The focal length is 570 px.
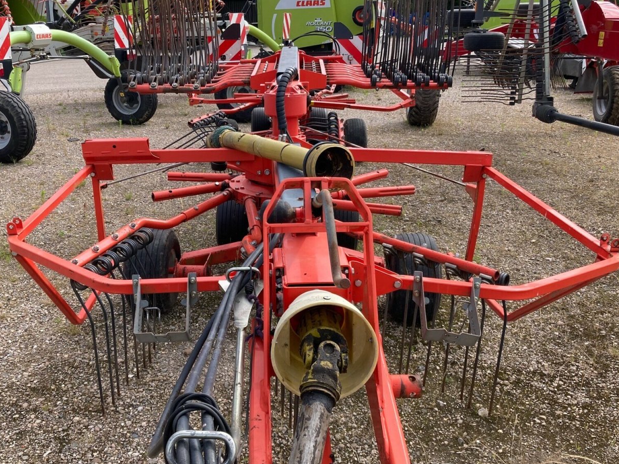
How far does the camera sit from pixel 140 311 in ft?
6.80

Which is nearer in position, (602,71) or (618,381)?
(618,381)

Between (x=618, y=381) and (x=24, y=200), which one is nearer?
(x=618, y=381)

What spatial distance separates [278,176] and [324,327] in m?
1.24

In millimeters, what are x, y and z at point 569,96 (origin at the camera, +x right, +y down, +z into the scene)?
(4481, -2343, 10139)

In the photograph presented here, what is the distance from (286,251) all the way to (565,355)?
1.69m

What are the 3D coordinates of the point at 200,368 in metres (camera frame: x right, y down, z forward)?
(-0.25, 0.31, 1.31)

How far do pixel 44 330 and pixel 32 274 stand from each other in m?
0.86

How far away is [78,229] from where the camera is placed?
4.13 m

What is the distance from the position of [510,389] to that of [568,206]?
269 cm

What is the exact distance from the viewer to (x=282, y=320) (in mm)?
1455

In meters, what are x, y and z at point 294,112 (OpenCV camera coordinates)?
(-0.08, -0.65, 3.11)

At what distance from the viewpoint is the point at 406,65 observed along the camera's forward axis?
454 centimetres

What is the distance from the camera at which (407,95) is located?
5.96 m

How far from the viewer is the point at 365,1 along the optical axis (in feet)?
13.1

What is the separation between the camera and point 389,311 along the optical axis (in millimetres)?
2983

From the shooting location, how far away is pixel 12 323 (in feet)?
9.63

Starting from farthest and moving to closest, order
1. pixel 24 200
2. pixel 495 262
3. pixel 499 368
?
pixel 24 200 > pixel 495 262 > pixel 499 368

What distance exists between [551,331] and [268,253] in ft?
6.36

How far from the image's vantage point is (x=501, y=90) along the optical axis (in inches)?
175

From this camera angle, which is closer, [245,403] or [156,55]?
[245,403]

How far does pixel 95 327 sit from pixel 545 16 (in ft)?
12.8

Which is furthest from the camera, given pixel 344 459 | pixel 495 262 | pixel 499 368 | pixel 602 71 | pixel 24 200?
pixel 602 71
